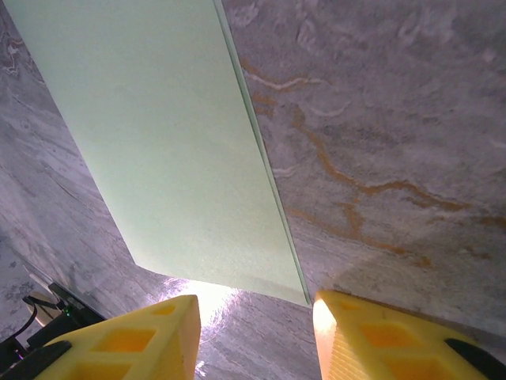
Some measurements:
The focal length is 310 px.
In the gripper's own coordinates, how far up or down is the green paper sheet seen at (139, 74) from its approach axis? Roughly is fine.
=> The up/down move of the end effector in its own frame that lines it up with the green paper sheet seen at (139, 74) is 6 cm up.
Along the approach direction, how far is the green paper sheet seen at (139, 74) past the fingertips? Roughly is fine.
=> Looks like 3 cm.
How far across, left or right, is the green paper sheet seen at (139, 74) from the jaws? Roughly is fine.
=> For the green paper sheet seen at (139, 74): 4 cm left.
